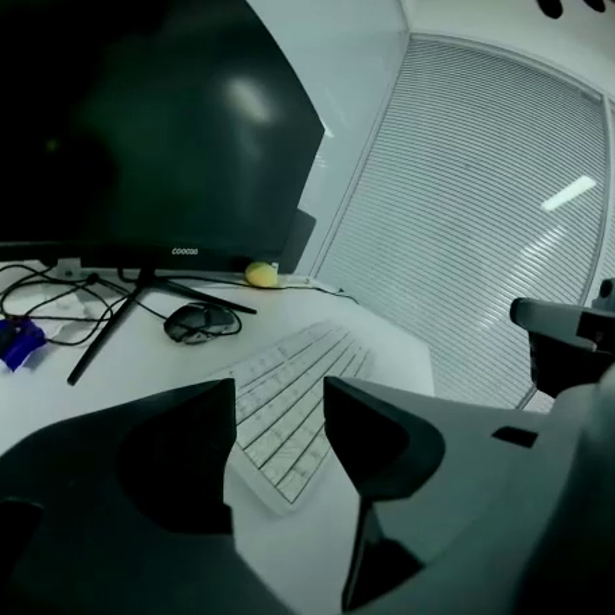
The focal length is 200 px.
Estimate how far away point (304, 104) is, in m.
0.344
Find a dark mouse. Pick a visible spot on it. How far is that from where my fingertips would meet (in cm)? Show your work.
Where the fingertips would meet: at (299, 372), depth ≈ 11.0 cm
Dark mouse: at (203, 320), depth ≈ 27.3 cm
Ahead = object depth − fingertip depth = 27.3 − 11.0 = 16.3 cm
Right of the fingertips ≈ -12.4 cm
Down from the fingertips ≈ 0.6 cm
Distance = √(ahead² + right² + down²) = √(16.3² + (-12.4)² + 0.6²) = 20.5 cm
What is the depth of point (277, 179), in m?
0.392
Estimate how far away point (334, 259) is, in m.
0.974
